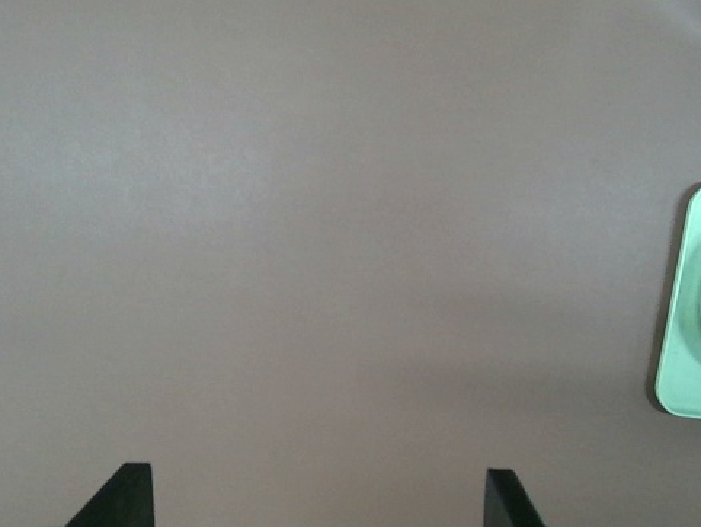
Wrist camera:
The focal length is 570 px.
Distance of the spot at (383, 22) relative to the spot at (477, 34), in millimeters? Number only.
101
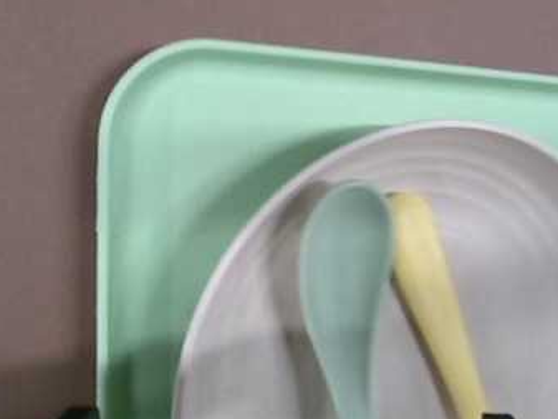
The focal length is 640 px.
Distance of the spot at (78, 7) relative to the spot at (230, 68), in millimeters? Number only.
50
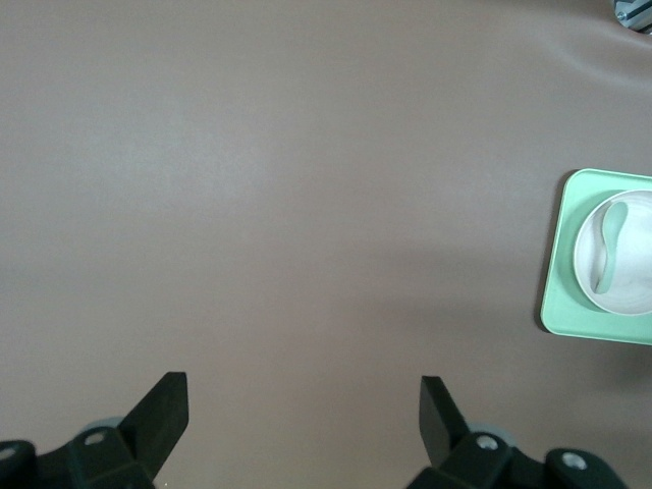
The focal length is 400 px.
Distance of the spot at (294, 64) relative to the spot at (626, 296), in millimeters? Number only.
634
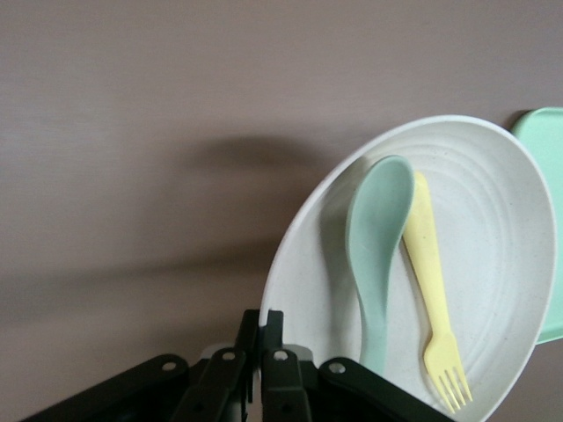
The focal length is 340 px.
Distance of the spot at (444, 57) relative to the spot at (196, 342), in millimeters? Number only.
316
